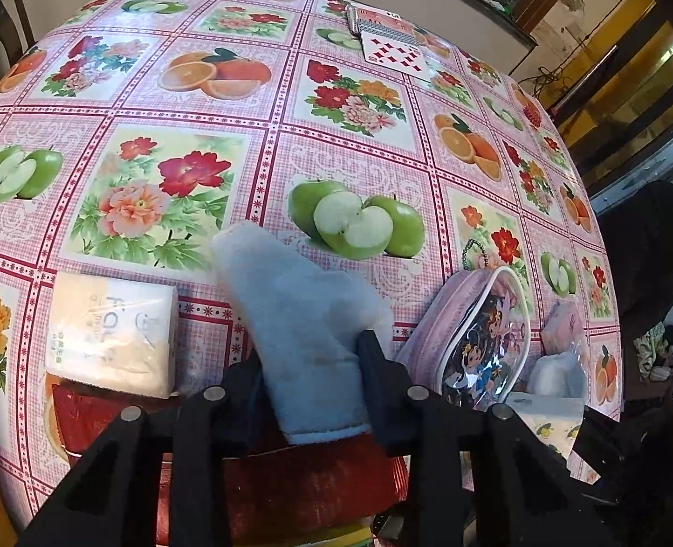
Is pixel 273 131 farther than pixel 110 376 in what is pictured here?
Yes

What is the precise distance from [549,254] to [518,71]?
1.29m

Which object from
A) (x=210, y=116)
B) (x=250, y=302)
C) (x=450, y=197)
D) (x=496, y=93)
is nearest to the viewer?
(x=250, y=302)

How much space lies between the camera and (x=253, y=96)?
17.5 cm

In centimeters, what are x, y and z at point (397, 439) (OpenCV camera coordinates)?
(1.7, 4.5, 6.8)

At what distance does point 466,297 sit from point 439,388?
0.05 meters

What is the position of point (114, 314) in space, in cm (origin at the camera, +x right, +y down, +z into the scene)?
(-9.1, 1.8, 9.2)

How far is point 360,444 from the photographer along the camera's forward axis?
11.4 cm

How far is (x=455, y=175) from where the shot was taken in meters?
0.22

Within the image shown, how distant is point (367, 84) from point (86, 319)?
275mm

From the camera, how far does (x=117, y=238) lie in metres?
0.12

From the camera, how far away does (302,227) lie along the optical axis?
154 millimetres

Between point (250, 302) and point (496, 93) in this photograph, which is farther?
point (496, 93)

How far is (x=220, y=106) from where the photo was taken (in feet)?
0.54

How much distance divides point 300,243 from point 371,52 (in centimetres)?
24.9

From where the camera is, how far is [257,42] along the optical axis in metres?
0.20

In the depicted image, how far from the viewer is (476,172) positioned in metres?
0.23

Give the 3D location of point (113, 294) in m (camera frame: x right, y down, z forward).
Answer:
(-0.093, 0.009, 0.094)

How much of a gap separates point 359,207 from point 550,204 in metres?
0.29

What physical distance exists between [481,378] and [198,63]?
30.2cm

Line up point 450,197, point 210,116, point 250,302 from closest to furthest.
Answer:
point 250,302 → point 210,116 → point 450,197

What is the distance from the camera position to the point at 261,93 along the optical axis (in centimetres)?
17.8
